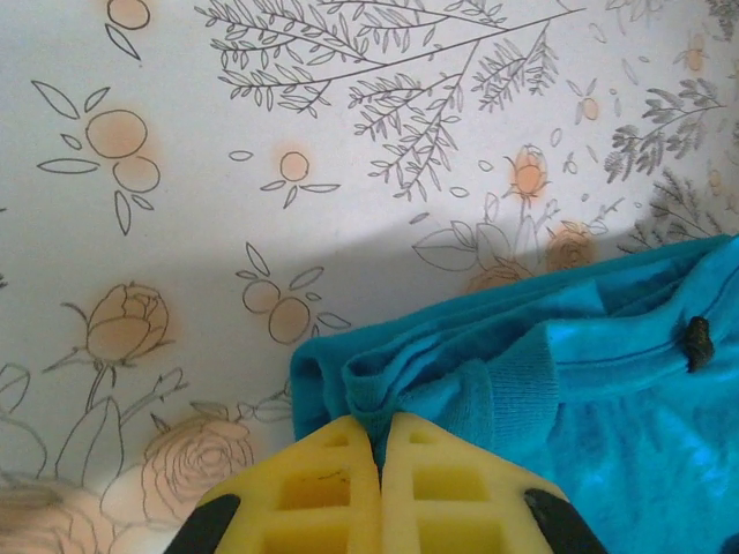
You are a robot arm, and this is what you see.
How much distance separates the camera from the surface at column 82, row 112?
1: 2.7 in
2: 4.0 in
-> 2
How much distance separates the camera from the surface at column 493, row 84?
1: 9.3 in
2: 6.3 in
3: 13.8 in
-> 2
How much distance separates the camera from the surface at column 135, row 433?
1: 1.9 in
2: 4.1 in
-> 2
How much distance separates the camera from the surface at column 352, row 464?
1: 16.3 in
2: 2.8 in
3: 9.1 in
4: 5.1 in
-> 2
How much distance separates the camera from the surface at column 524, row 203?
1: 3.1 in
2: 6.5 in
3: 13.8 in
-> 2
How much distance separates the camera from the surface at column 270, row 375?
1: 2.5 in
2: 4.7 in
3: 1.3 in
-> 2
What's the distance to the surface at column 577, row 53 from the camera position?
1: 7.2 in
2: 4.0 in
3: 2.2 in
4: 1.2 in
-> 1
